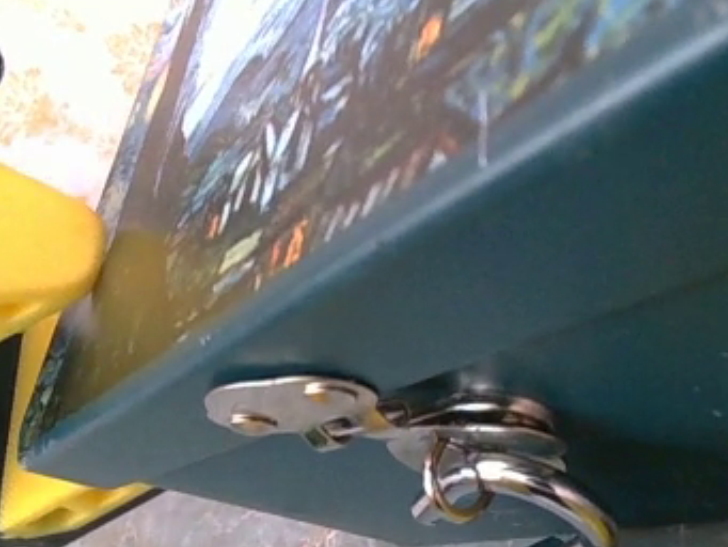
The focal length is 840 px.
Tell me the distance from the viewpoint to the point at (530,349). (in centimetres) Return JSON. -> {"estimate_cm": 7.0}
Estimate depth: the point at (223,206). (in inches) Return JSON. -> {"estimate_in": 3.6}
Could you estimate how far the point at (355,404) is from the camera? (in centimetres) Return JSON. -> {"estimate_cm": 8.0}
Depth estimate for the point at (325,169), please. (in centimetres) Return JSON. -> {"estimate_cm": 7.0}
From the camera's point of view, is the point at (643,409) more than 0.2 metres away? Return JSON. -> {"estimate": false}
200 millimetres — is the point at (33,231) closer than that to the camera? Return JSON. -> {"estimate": true}
